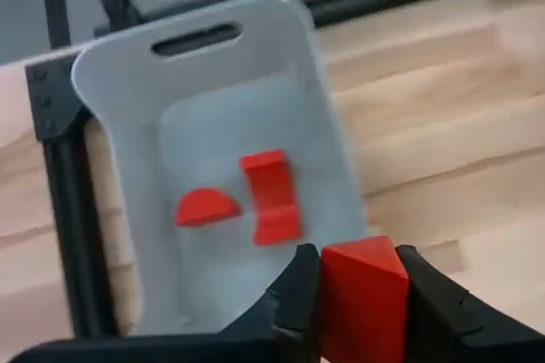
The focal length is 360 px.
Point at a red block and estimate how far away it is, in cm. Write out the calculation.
Position in the image: (265, 166)
Endpoints: (263, 153), (279, 240)
Size in the image = sqrt((279 - 263)^2 + (240 - 153)^2) = 88 px
Real size ≈ 6.0 cm
Distance from the camera = focal length * real size / size in the image = 360 * 6.0 / 88 = 24.5 cm
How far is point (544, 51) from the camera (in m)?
0.274
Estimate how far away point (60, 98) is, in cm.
26.4
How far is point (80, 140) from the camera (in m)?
0.274
